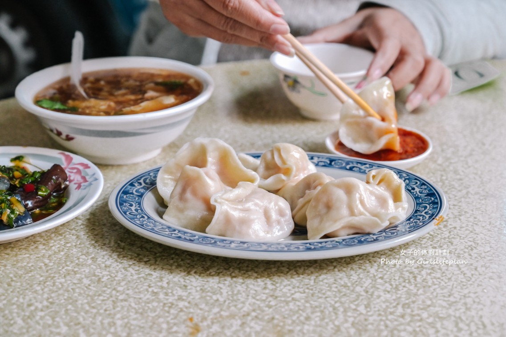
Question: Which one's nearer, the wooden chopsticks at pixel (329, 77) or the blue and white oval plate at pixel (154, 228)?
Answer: The blue and white oval plate

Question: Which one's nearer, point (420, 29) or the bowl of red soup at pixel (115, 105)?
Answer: The bowl of red soup at pixel (115, 105)

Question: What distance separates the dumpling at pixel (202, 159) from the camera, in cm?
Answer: Approx. 60.9 cm

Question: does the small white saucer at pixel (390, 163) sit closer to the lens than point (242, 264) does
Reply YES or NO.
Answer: NO

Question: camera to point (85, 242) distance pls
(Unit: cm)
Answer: Approx. 56.6 cm

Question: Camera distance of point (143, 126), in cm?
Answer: Approx. 65.0 cm

